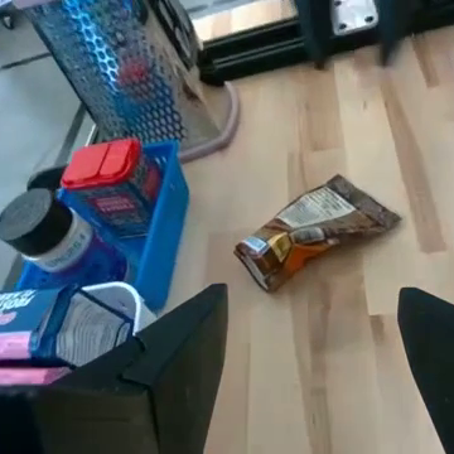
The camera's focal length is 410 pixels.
Which way should the blue bin at (151, 250) slide to reach the farther side edge of the photo, right or left? Answer: right
If a marble started at the packet at (333, 216) and rolled straight toward the left edge of the photo, would it cross the photo's centre line? Answer: yes
